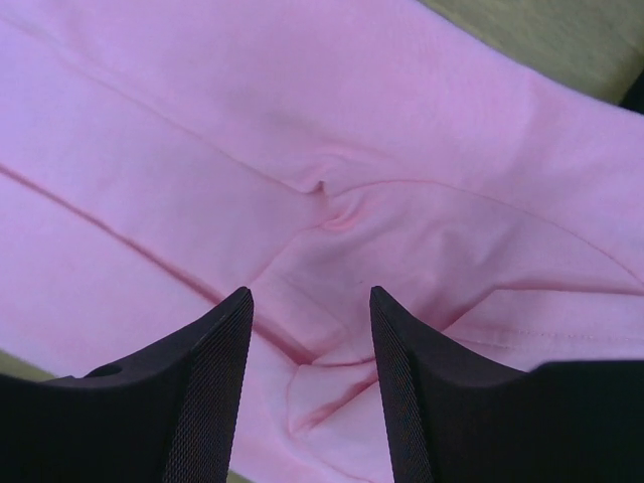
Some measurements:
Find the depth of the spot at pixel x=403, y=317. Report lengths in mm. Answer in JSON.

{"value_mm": 110}

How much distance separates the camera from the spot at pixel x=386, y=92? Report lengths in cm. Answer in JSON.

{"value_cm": 17.1}

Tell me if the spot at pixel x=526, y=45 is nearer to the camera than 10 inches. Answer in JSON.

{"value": true}

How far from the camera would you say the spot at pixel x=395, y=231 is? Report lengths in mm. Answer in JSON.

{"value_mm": 182}

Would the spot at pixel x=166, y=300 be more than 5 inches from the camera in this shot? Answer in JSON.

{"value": true}

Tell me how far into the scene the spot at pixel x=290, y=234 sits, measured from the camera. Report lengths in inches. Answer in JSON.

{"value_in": 7.6}

